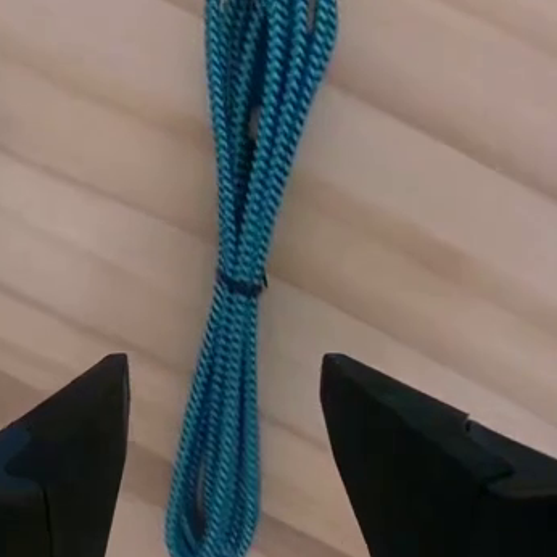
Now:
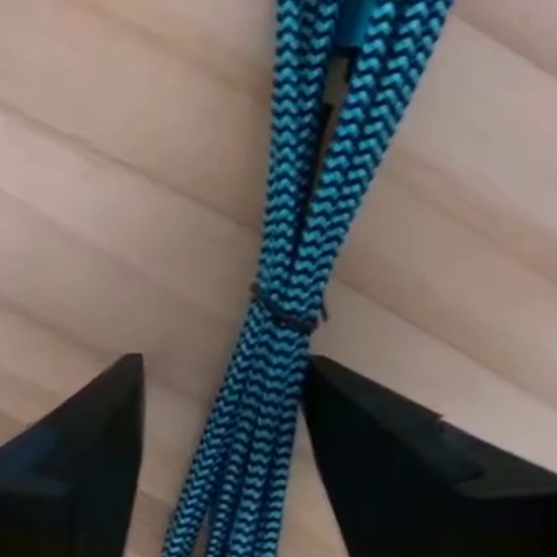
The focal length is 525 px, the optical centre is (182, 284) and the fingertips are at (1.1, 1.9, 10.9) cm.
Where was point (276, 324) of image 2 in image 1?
[231, 292]
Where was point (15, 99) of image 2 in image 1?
[35, 156]
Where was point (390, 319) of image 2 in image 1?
[327, 308]
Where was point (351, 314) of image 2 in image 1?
[290, 301]
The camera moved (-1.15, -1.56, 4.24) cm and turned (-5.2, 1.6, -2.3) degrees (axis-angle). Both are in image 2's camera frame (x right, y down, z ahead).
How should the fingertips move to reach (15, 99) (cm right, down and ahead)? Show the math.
Match in image 1: (35, 156)
Lens distortion: small
Without the rotation = (35, 156) rotated by (5.2, -1.6, 2.3) degrees = (21, 97)
Parallax in x = 21 - 15 = 6 px, too small to triangulate
Depth by eye ≈ 11.0 cm
Right of the camera = (x - centre x) × depth / focal length = (15 - 182) × 11.0 / 525 = -3.5 cm
Down from the camera = (y - centre y) × depth / focal length = (99 - 284) × 11.0 / 525 = -3.9 cm
Offset = (right, down, depth) - fingertips = (-3.5, -3.9, 11.0) - (1.1, 1.9, 10.9) = (-4.6, -5.8, 0.1) cm
Would closing now pinch that exact spot? no
